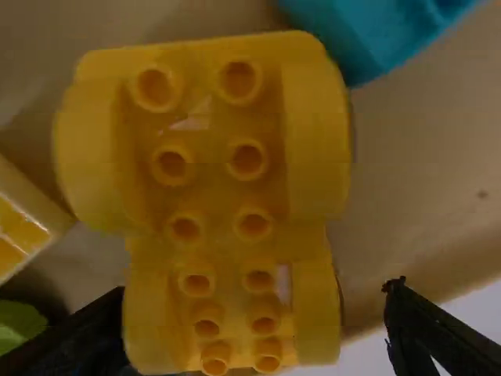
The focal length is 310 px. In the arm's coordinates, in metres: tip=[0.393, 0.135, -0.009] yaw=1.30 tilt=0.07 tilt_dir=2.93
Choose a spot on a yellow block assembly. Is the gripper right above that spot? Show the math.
Yellow block assembly: at (204, 149)
Going straight down, the gripper lands at: (258, 302)
Offset right in the image ≈ -0.011 m
Offset up in the image ≈ 0.051 m
Image right, in the arm's axes = (cos(yaw), sin(yaw)) = (cos(1.30), sin(1.30)) = (0.267, 0.964)
Image up, in the arm's axes = (-sin(yaw), cos(yaw)) = (-0.964, 0.267)
Move = offset right * image right + offset up * image up = -0.011 * (0.267, 0.964) + 0.051 * (-0.964, 0.267) = (-0.052, 0.003) m
Goal = tip + move = (0.393, 0.135) + (-0.052, 0.003) = (0.341, 0.138) m
Distance to move = sqrt((-0.052)^2 + 0.003^2) = 0.052 m
Lined up (within 0.02 m)? 0.052 >= 0.02, so no
